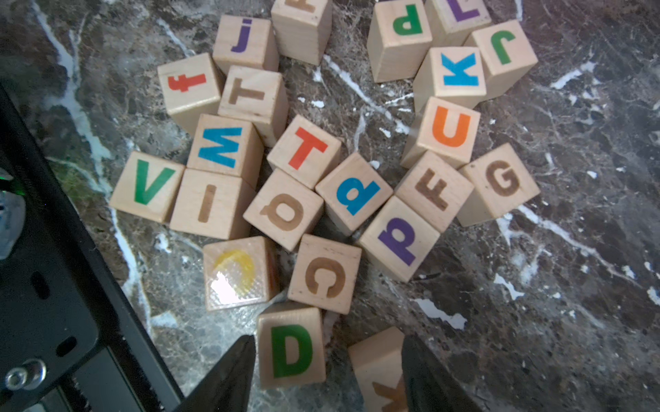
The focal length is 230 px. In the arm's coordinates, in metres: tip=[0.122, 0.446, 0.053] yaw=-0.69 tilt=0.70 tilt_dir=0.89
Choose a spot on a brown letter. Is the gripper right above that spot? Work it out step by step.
Brown letter: at (380, 370)
Going straight down, the gripper lands at: (328, 335)
Error right in the picture ≈ 0.024 m
Error up in the picture ≈ -0.013 m
Picture right, in the arm's axes = (cos(yaw), sin(yaw)) = (cos(-0.69), sin(-0.69)) = (0.771, -0.637)
Picture up, in the arm's axes = (-sin(yaw), cos(yaw)) = (0.637, 0.771)
Move = error right × picture right + error up × picture up = 0.024 × (0.771, -0.637) + (-0.013) × (0.637, 0.771) = (0.010, -0.025) m
Goal = tip + move = (0.122, 0.446) + (0.010, -0.025) = (0.132, 0.421) m
Length of the move = √(0.010² + (-0.025)²) = 0.027 m
Lined up (within 0.02 m)? 0.027 ≥ 0.02, so no
